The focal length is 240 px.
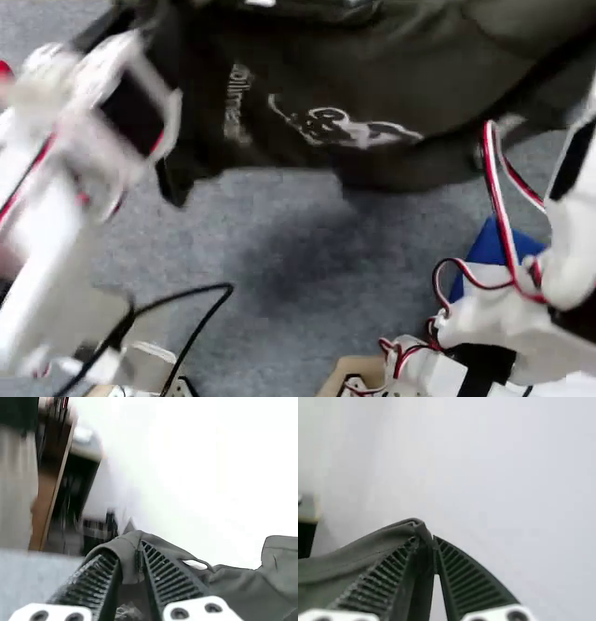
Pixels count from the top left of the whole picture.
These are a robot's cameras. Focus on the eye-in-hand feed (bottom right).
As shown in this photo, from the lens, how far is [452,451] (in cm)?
65.7

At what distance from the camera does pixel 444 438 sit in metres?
0.679

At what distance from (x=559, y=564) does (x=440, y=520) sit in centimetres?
32.0

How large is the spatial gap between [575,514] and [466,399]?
390 mm

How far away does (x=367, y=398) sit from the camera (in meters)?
0.952

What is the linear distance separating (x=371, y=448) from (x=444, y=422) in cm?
39.5

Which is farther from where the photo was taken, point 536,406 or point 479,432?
point 479,432

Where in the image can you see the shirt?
(336,562)

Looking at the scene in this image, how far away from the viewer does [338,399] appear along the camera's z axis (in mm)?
1021

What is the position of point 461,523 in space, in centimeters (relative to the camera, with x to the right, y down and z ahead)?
(3.7, 3.7, 62.1)

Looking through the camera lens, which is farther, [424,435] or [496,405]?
[424,435]

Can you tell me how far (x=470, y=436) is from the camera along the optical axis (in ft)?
2.016

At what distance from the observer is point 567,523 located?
1.464 ft

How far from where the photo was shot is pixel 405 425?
81.4 centimetres

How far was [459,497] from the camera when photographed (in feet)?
2.067

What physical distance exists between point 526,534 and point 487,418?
285mm

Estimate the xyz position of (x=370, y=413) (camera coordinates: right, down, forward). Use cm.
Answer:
(-30.2, -37.4, 94.8)
